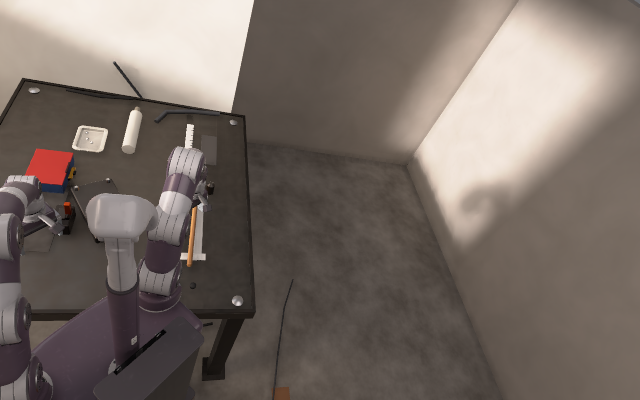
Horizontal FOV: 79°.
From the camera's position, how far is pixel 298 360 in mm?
2277

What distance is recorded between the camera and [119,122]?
1942 mm

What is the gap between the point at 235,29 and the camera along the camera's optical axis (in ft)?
6.534

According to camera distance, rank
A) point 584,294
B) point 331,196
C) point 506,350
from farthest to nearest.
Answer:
1. point 331,196
2. point 506,350
3. point 584,294

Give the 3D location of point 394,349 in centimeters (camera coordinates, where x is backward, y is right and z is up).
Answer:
(-253.0, 48.6, -97.6)

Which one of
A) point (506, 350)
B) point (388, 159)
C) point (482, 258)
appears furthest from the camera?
point (388, 159)

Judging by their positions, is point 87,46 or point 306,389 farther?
point 306,389

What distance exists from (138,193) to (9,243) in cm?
102.1

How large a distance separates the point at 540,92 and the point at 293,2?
1.703 metres

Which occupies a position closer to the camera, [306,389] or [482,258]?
[306,389]

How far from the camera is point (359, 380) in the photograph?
2.320m

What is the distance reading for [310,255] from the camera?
9.182 ft

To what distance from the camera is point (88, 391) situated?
3.054ft

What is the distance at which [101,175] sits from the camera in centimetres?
170.6

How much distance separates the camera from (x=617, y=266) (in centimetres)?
197.8

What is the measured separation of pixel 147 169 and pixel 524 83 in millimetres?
2433

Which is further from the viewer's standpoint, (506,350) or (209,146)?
(506,350)

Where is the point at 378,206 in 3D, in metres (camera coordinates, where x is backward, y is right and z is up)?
(-3.380, 0.510, -0.057)

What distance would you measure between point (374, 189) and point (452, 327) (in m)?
1.324

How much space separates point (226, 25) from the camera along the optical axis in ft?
6.459

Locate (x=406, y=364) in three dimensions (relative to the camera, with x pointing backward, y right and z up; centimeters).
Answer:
(-248.9, 55.6, -105.7)

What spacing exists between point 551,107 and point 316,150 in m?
1.872

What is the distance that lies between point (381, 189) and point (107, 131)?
232.4 centimetres
